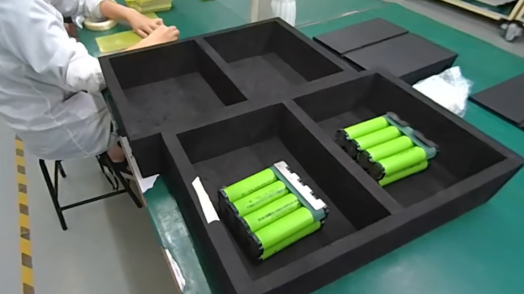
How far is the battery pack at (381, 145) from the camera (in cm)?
64.9
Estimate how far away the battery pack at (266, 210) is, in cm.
55.5
